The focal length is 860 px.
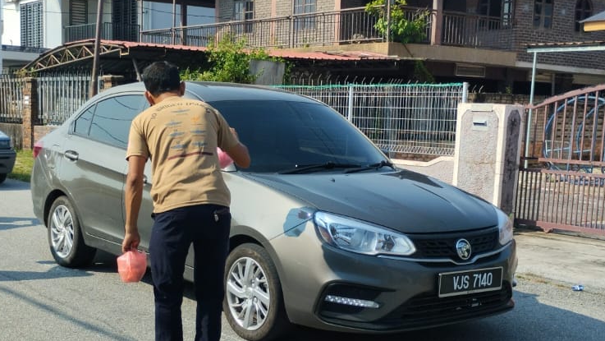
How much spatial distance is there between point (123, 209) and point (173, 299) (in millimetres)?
2204

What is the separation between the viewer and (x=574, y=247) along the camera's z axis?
9.67 meters

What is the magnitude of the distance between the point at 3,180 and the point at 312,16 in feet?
40.4

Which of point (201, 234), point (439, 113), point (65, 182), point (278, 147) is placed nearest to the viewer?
point (201, 234)

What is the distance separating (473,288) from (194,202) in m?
1.91

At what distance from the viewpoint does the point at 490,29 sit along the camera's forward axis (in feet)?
88.9

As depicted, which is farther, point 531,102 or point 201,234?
point 531,102

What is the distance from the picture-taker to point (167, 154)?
445 cm

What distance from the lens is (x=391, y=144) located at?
44.1 ft

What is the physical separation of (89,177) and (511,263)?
3.48 metres

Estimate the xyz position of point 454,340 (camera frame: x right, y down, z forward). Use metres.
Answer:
(1.02, 1.14, 5.71)

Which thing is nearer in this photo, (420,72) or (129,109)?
(129,109)

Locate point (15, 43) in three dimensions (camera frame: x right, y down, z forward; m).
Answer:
(-13.86, -6.14, 41.16)

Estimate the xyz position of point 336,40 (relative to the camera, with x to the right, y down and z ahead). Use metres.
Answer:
(0.94, -3.64, 24.40)

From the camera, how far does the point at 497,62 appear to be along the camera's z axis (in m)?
26.0

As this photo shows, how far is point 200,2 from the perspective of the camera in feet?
102

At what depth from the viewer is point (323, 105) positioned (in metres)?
6.97

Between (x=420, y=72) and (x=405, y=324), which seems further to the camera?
(x=420, y=72)

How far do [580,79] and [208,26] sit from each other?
13345 mm

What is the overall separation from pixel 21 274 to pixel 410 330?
12.4 ft

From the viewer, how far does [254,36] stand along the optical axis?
28.1m

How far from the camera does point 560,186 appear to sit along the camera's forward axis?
33.5 feet

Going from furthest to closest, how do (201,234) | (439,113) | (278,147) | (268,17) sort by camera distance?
1. (268,17)
2. (439,113)
3. (278,147)
4. (201,234)
